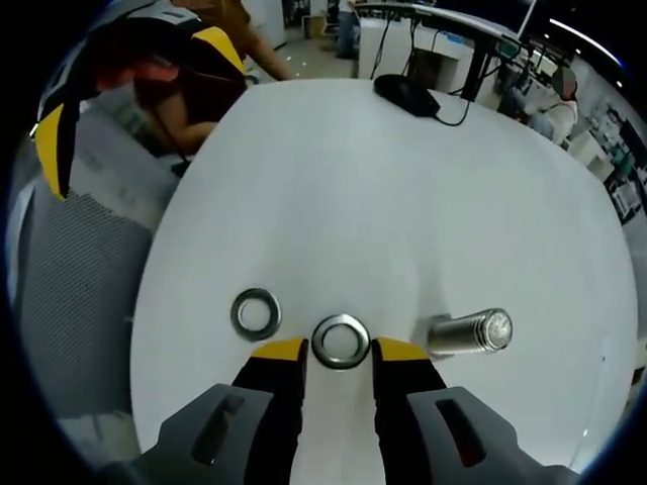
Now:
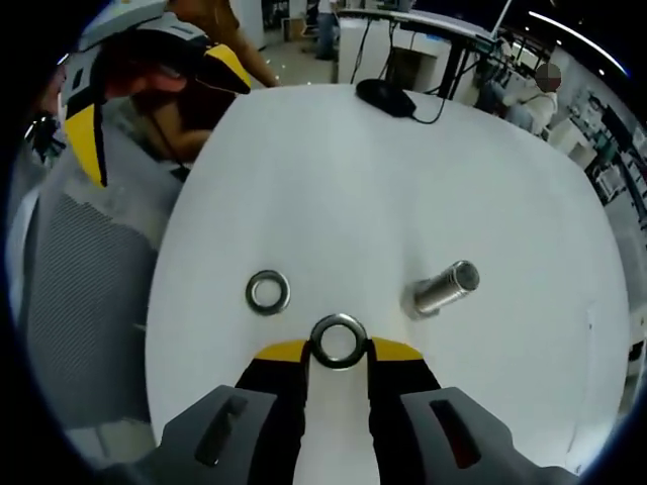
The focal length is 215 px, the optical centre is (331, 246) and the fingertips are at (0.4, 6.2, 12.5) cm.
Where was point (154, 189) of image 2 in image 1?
[152, 184]
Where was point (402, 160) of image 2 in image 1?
[424, 164]
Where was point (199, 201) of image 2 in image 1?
[194, 200]
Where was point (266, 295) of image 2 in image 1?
[253, 317]
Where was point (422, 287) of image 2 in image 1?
[440, 324]
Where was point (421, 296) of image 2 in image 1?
[437, 334]
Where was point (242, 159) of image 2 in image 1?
[243, 155]
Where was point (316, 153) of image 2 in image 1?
[327, 151]
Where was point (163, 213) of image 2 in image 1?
[159, 209]
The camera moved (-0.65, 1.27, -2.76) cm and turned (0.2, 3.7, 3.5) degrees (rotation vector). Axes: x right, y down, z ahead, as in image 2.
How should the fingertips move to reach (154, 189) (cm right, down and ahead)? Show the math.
In image 1: (152, 184)
Lens distortion: too large to triangulate
Estimated depth: about 19.1 cm
Right of the camera: about -22.0 cm
Down from the camera: about -7.1 cm
Offset = (right, down, depth) - fingertips = (-22.0, -7.1, 19.1) - (0.4, 6.2, 12.5) = (-22.4, -13.3, 6.6) cm
Between the fingers? no
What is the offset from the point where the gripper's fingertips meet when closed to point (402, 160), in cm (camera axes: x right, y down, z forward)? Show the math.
In image 1: (424, 164)
Lens distortion: too large to triangulate
Estimated depth: about 22.5 cm
Right of the camera: about 8.3 cm
Down from the camera: about -10.1 cm
Offset = (right, down, depth) - fingertips = (8.3, -10.1, 22.5) - (0.4, 6.2, 12.5) = (7.9, -16.3, 10.0) cm
Between the fingers? no
